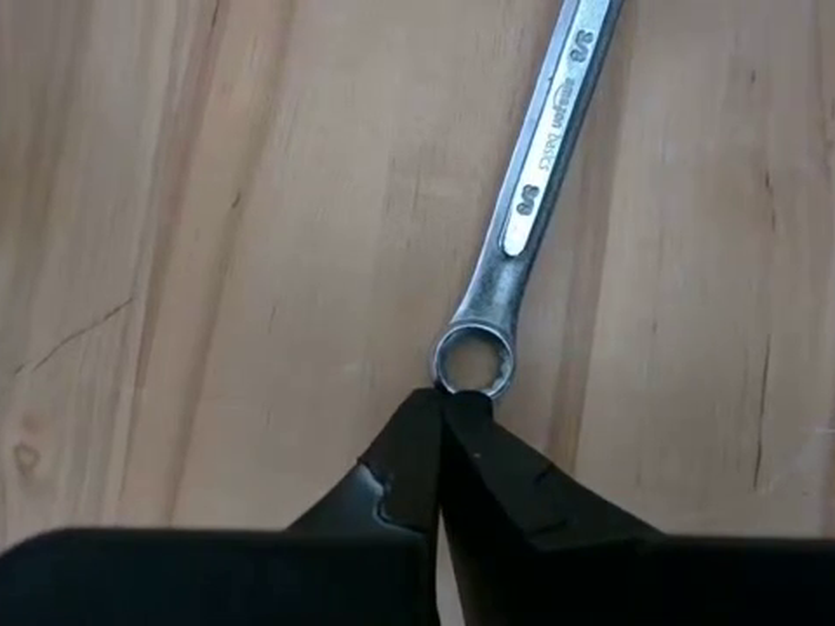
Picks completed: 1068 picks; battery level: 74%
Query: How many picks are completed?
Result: 1068 picks have been completed.
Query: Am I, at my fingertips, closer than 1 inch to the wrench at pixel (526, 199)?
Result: no
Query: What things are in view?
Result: Wrench, wooden surface, black gripper fingers
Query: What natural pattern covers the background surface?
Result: Woodgrain
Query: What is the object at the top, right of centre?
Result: Wrench
